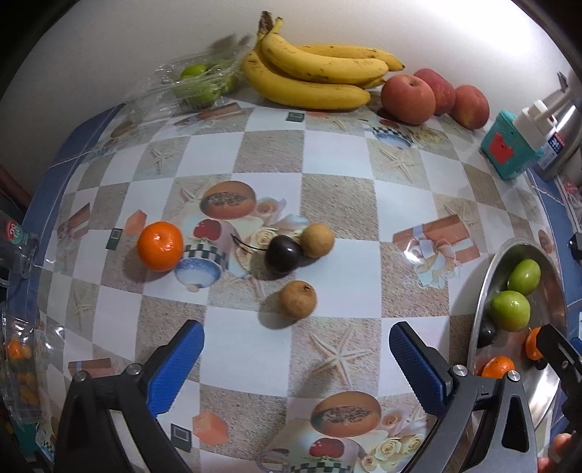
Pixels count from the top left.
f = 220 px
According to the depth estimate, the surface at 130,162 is 212 mm from the camera.
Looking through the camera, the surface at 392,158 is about 205 mm away.
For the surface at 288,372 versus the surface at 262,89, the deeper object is the surface at 262,89.
